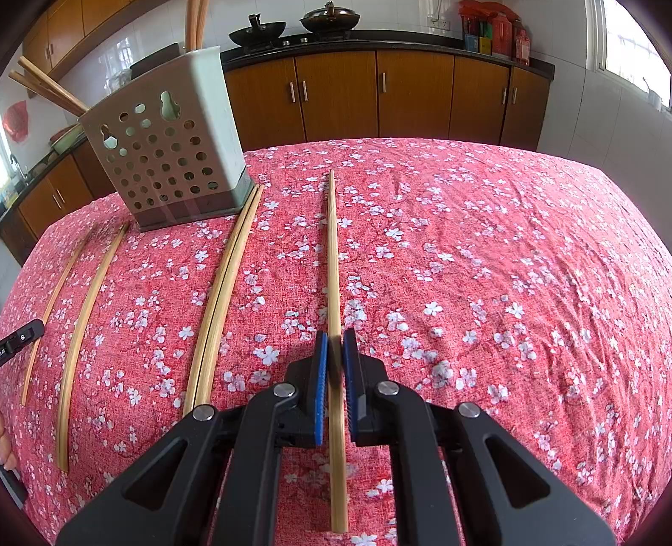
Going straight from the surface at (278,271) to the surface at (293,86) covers 48.6 inches.
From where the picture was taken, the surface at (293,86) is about 39.7 inches away.
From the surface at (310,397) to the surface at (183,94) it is 7.7 inches.
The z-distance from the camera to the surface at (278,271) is 6.6 inches.
